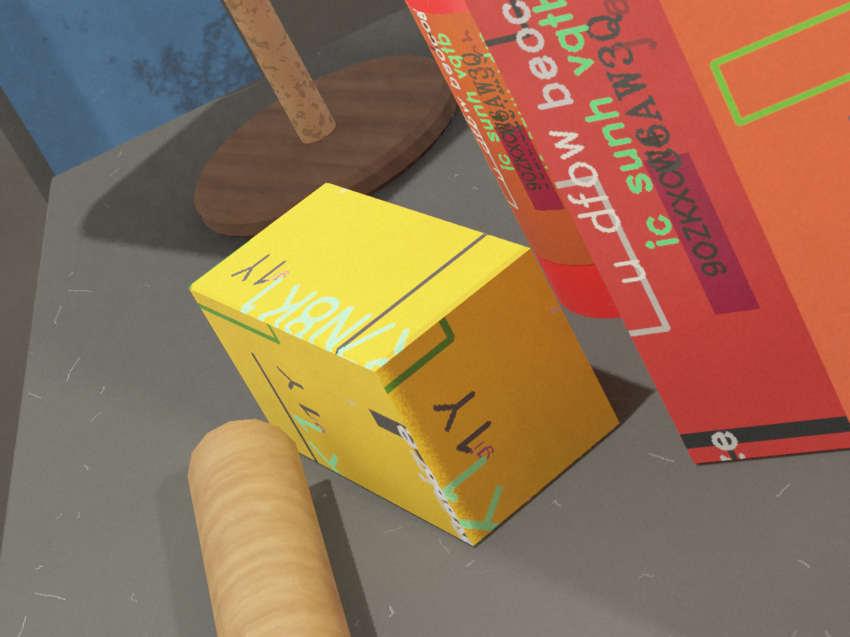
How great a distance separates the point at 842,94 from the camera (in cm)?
28.9

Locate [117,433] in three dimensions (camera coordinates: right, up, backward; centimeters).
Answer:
(-7.6, -2.8, -57.2)

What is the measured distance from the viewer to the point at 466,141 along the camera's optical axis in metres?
0.621

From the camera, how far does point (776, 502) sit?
0.428m

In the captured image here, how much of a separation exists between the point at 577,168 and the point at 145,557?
158mm

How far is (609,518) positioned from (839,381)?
0.469 ft

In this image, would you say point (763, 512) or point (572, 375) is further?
point (572, 375)

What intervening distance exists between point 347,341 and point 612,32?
3.67 inches

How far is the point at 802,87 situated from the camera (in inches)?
11.34

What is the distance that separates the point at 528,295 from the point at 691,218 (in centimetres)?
5.3

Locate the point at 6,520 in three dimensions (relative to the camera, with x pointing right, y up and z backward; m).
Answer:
(-0.102, -0.049, -0.561)

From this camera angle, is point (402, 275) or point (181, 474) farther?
point (181, 474)

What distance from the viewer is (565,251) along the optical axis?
504mm

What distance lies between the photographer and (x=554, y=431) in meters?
0.465

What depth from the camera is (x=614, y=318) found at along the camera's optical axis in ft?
1.672

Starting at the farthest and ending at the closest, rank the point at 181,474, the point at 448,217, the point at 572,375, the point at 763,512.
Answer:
the point at 448,217
the point at 181,474
the point at 572,375
the point at 763,512

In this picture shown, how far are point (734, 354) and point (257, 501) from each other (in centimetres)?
10.2

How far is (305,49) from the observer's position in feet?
6.500

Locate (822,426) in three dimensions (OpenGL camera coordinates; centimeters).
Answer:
(7.4, -2.0, -43.0)

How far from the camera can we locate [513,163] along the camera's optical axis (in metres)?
0.495

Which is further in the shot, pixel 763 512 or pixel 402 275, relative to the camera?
pixel 402 275

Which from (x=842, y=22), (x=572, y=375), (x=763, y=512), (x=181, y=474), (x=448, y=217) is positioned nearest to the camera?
(x=842, y=22)

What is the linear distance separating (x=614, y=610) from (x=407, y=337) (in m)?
0.066
